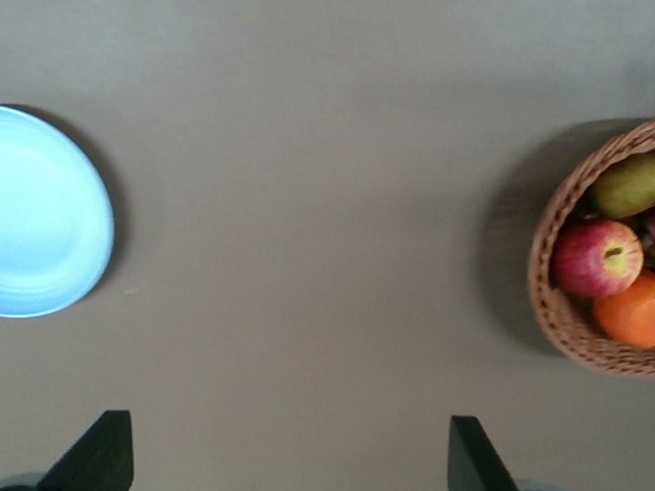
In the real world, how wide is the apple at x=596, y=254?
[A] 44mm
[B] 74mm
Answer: B
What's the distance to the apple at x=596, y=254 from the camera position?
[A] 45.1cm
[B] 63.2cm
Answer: A
